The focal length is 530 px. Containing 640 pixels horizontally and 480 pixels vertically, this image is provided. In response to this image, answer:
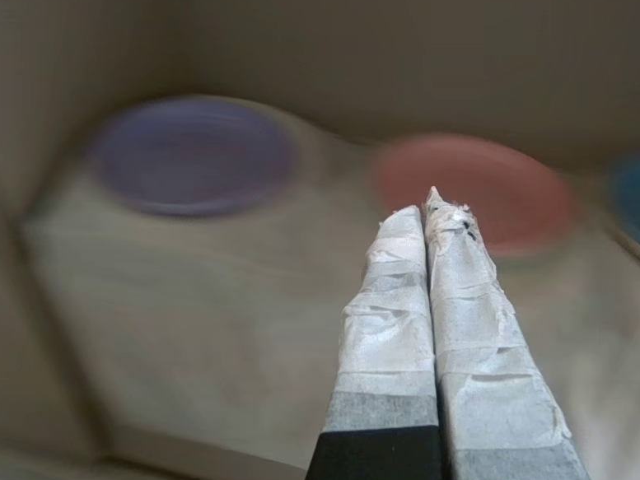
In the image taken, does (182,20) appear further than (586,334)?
Yes

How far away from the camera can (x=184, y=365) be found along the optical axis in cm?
56.0

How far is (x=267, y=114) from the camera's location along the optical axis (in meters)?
0.629

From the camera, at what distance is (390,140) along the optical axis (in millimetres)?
670

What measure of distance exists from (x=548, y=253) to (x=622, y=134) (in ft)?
0.938

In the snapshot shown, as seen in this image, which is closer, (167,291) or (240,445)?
(167,291)

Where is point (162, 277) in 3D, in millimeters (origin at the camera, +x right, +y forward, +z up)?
(-140, 500, -35)

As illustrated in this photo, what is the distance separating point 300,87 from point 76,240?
35.1 centimetres

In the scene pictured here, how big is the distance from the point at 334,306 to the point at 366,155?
0.759 ft

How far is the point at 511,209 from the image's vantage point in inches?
19.93

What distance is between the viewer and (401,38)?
0.638 meters

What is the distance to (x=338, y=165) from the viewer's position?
0.577 meters

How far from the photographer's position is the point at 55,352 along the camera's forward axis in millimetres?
614

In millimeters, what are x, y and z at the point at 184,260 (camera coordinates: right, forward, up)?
(-117, 486, -19)

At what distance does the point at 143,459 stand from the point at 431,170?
0.555 m

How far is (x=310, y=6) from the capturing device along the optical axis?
652 millimetres

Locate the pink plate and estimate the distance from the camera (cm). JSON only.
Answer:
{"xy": [477, 188], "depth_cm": 54.0}
